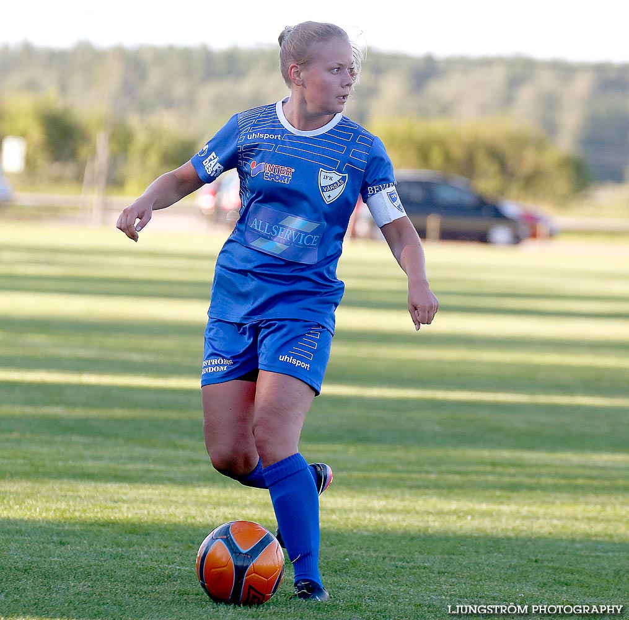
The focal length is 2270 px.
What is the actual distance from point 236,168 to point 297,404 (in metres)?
1.37

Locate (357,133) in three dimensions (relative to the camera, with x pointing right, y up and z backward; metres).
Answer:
(0.17, 0.67, -8.65)

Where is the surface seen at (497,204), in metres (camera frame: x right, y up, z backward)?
(5.97, 3.43, -74.06)

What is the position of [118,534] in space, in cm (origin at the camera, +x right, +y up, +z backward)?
(-85, -97, -980)

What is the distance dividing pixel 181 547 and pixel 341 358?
15.0m

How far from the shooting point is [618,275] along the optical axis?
55812 mm

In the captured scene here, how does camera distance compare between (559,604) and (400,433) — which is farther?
(400,433)

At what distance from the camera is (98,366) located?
20844 mm

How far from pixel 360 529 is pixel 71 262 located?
119 ft

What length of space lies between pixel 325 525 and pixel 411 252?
8.91 ft

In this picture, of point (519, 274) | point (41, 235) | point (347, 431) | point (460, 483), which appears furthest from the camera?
point (41, 235)

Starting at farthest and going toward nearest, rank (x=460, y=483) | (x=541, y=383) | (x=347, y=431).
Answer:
(x=541, y=383) → (x=347, y=431) → (x=460, y=483)

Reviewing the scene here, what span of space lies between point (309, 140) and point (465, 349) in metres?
18.6

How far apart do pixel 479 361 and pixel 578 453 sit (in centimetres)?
943

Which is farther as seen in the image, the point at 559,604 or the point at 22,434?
the point at 22,434

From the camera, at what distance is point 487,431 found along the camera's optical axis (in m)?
16.9

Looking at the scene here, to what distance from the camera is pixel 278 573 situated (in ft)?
26.5

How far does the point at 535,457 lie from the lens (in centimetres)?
1527

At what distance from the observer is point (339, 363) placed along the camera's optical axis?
23.8m

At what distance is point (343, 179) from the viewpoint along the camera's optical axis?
8.48 meters

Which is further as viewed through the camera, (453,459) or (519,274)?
(519,274)

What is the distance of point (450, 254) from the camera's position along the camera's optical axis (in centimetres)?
6444

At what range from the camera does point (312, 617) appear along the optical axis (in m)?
7.64
